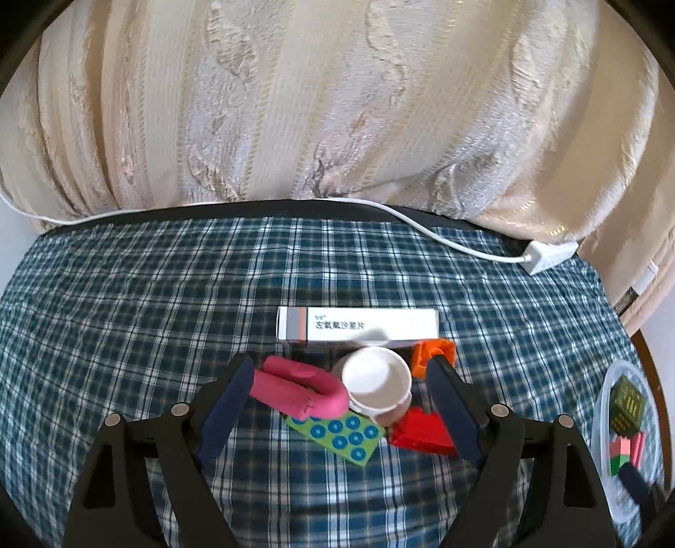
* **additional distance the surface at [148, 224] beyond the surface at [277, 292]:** 5.6 cm
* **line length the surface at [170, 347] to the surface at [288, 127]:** 26.7 cm
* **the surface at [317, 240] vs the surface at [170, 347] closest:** the surface at [170, 347]
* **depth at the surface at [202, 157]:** 27.6 cm
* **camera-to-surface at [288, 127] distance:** 26.3 cm
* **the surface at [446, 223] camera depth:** 35.0 cm
